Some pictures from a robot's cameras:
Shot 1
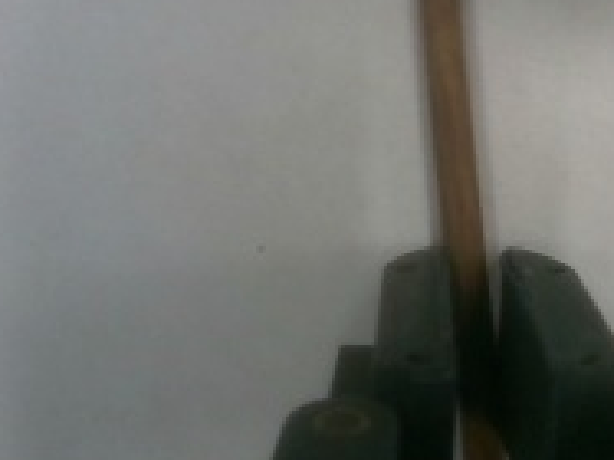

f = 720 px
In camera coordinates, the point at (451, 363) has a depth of 6.9 centimetres.
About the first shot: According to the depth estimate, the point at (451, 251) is 10.0 centimetres from the camera.
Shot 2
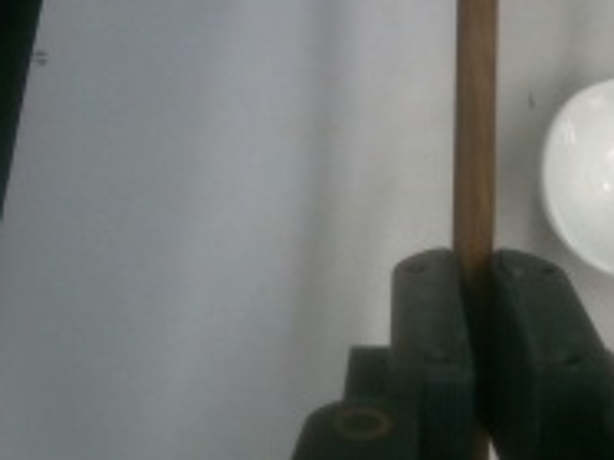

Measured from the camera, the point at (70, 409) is 16.1 centimetres away.
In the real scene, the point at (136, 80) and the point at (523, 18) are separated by 8.8 centimetres, point to point.
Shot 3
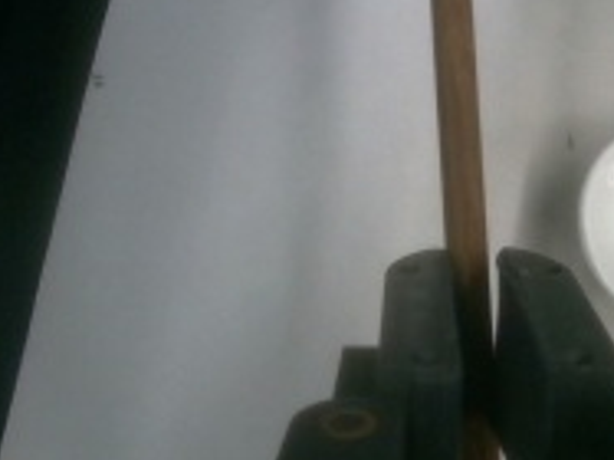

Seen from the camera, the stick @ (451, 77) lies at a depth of 8.5 centimetres.
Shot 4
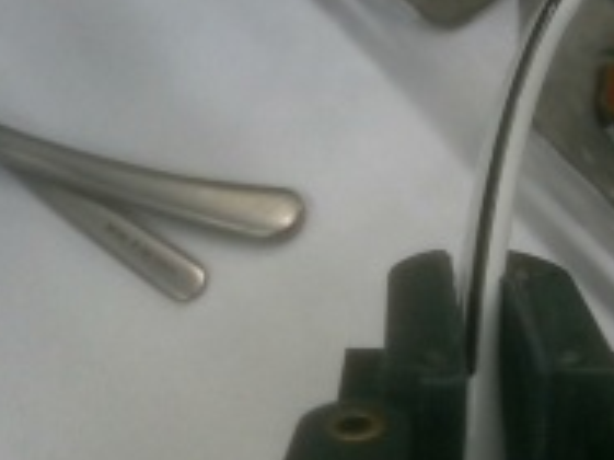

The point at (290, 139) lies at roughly 23.4 centimetres from the camera.
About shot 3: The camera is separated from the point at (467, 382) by 8.9 centimetres.
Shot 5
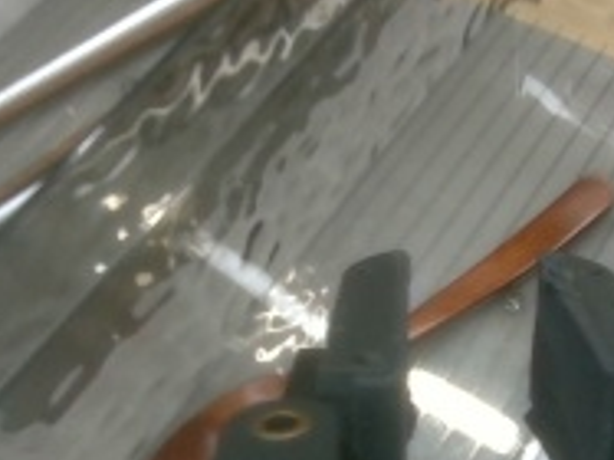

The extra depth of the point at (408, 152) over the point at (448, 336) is 3.8 centimetres.
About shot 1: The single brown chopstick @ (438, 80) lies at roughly 10.4 centimetres from the camera.
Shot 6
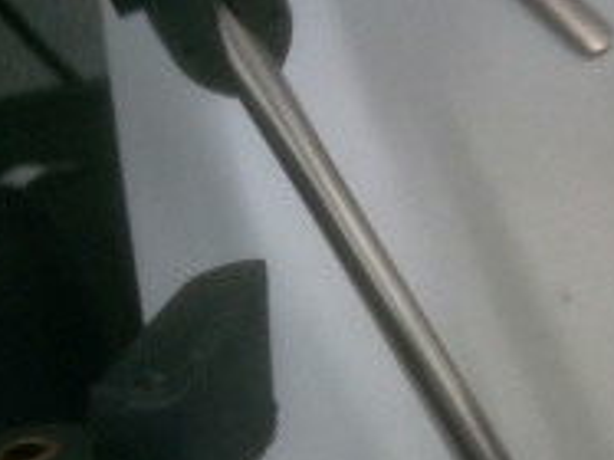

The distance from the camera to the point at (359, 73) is 22.4 centimetres.
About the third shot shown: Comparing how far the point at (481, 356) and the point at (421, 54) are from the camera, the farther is the point at (421, 54).
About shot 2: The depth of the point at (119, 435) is 16.0 centimetres.
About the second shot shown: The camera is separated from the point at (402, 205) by 16.1 centimetres.
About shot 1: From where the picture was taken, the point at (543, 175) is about 10.4 centimetres away.
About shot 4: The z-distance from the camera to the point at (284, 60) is 24.9 centimetres.
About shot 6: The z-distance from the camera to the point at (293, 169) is 12.1 centimetres.
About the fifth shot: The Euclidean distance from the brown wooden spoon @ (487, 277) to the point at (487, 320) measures 1.5 centimetres.
